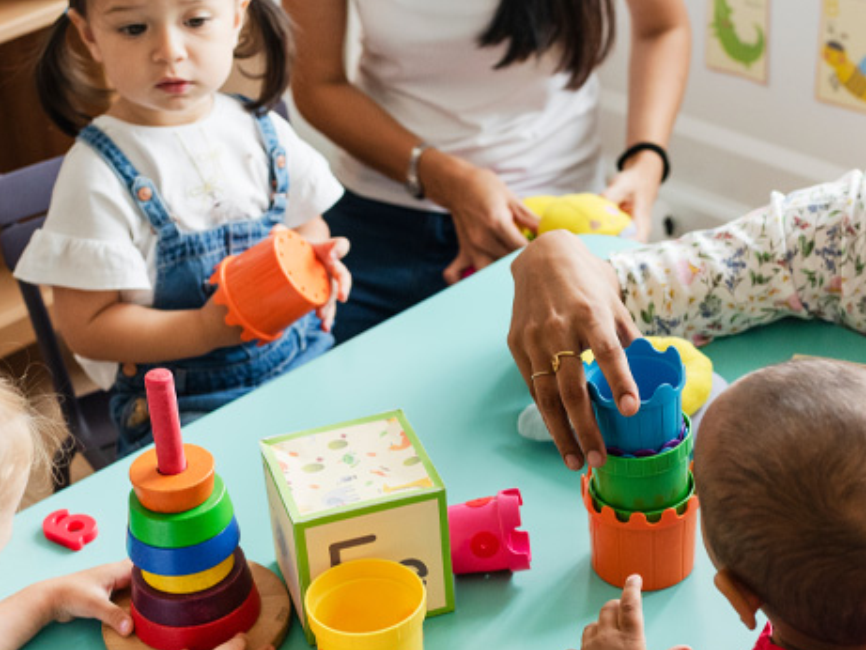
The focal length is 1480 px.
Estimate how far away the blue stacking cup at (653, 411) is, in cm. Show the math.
Edge pixels: (637, 337), (637, 456)
True span: about 9.5 cm
Span in the image = 456 - 337 = 119 px
Distance from the camera = focal length * true span / span in the image = 1480 * 9.5 / 119 = 118.2 cm
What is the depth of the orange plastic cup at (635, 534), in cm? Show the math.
Edge pixels: (588, 525), (697, 525)
True span: about 8.9 cm
Span in the image = 697 - 588 = 109 px
Distance from the camera = focal length * true span / span in the image = 1480 * 8.9 / 109 = 120.8 cm
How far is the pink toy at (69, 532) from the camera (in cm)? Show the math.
Edge pixels: (42, 529), (98, 529)
True span: about 5.1 cm
Span in the image = 98 - 42 = 56 px
Distance from the camera = focal length * true span / span in the image = 1480 * 5.1 / 56 = 134.8 cm
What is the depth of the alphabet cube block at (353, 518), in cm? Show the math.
Edge pixels: (401, 410), (431, 617)
True span: about 16.5 cm
Span in the image = sqrt((431 - 401)^2 + (617 - 410)^2) = 209 px
Distance from the camera = focal length * true span / span in the image = 1480 * 16.5 / 209 = 116.8 cm
